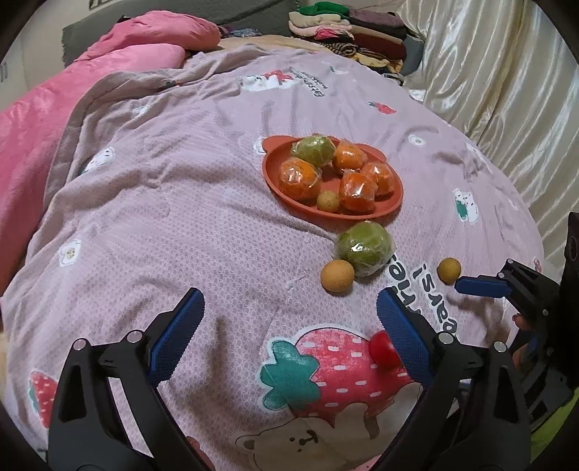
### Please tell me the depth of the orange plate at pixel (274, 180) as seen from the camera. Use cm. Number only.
21.8

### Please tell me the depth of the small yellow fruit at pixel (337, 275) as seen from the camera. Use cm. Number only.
16.3

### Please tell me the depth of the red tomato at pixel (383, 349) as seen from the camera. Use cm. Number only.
13.6

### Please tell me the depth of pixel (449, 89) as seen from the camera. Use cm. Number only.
95.1

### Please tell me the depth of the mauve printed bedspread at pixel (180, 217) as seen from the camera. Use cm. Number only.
18.9

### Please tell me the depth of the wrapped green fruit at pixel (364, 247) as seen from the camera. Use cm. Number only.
16.7

